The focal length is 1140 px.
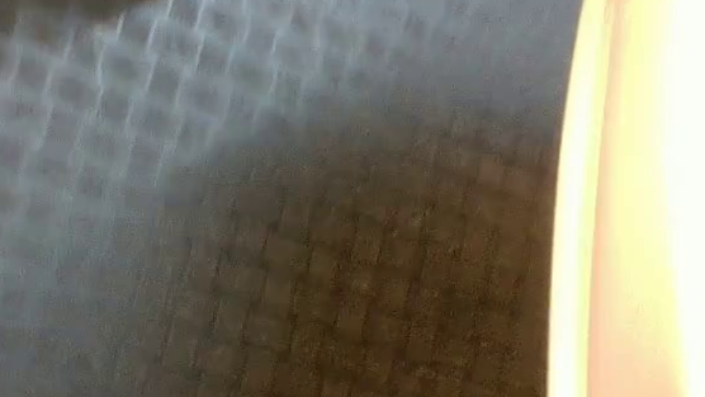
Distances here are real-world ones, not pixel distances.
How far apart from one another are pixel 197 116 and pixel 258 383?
0.220 ft

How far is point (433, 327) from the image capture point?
300 mm

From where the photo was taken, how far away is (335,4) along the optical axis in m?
0.30

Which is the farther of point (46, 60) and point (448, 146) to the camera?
point (448, 146)

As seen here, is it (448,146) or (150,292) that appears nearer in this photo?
(150,292)

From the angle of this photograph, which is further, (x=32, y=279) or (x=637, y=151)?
(x=32, y=279)

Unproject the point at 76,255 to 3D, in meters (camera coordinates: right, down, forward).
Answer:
(-0.063, 0.013, 0.259)

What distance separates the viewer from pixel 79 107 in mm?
266

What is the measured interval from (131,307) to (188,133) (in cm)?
4.5

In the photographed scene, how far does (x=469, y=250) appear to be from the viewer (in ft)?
1.01

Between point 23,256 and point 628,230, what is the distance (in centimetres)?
17.2

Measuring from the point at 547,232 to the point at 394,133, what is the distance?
0.172ft

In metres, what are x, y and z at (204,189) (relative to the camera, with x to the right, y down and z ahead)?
(-0.036, -0.002, 0.277)

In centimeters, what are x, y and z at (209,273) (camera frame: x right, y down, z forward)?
(-3.4, 1.8, 27.4)

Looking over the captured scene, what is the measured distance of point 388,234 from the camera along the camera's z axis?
0.981ft

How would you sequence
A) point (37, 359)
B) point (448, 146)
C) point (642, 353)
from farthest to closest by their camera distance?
point (448, 146) > point (37, 359) > point (642, 353)

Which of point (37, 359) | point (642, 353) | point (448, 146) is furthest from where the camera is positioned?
point (448, 146)

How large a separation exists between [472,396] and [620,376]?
19.1 centimetres

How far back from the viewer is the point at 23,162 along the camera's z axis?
0.844 ft

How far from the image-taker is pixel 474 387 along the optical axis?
11.88 inches

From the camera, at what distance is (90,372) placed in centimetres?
25.6

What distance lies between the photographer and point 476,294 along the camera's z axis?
30.8 centimetres

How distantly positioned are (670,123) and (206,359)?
176 mm
